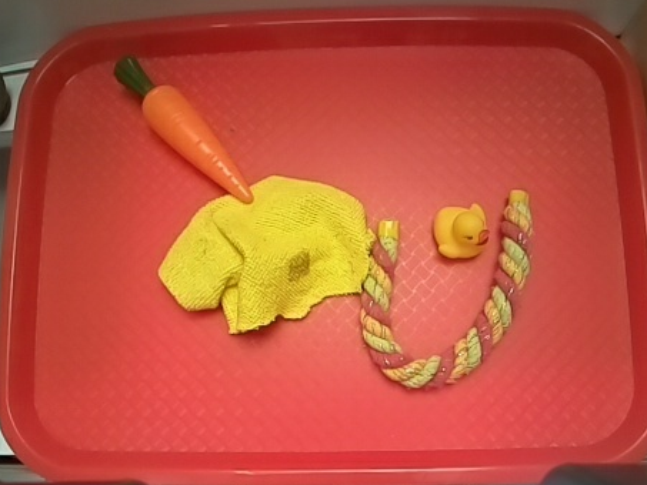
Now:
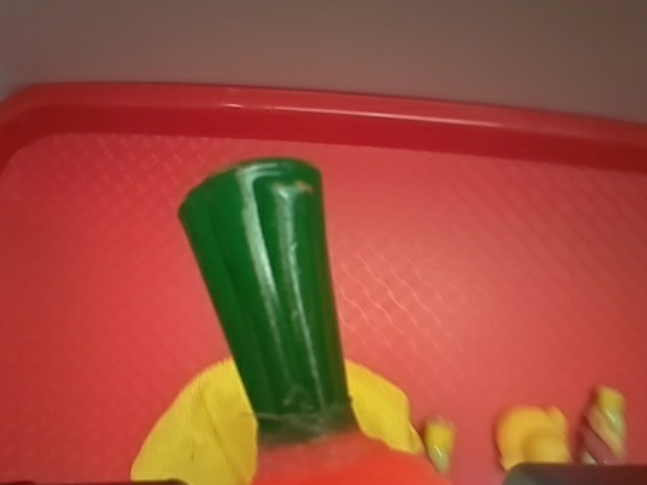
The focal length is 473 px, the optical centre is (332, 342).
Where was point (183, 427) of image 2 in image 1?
[196, 237]
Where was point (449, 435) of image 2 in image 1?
[396, 229]
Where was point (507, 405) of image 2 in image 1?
[441, 209]
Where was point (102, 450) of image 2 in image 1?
[136, 275]
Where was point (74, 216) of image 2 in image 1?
[113, 114]
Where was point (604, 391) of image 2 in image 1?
[514, 192]
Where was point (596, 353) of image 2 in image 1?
[506, 170]
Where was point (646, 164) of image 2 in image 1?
[525, 37]
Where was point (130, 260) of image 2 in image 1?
[154, 138]
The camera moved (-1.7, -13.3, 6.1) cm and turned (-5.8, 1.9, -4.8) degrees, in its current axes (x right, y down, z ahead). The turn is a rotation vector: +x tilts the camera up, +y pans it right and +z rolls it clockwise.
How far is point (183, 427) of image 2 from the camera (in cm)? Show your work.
Match in image 1: (196, 237)
Lens distortion: small
Corrected for the turn = (196, 237) rotated by (5.8, -1.9, 4.8) degrees = (186, 172)
Parallax in y = 172 - 427 = -255 px
Pixels from centre = 172 - 342 = -170 px
Depth = (focal length · move down - pixels from centre · move ahead) / parallax = (473 · (-13.3) - (-170) · 6.1) / (-255) = (-6290.9 - (-1037)) / (-255) = -5253.9 / (-255) = 20.6 cm
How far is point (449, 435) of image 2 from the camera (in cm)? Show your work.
Match in image 1: (396, 229)
Lens distortion: small
Corrected for the turn = (396, 229) rotated by (5.8, -1.9, 4.8) degrees = (393, 183)
Parallax in y = 183 - 435 = -252 px
Pixels from centre = 183 - 342 = -159 px
Depth = (focal length · move down - pixels from centre · move ahead) / parallax = (473 · (-13.3) - (-159) · 6.1) / (-252) = (-6290.9 - (-969.9)) / (-252) = -5321 / (-252) = 21.1 cm
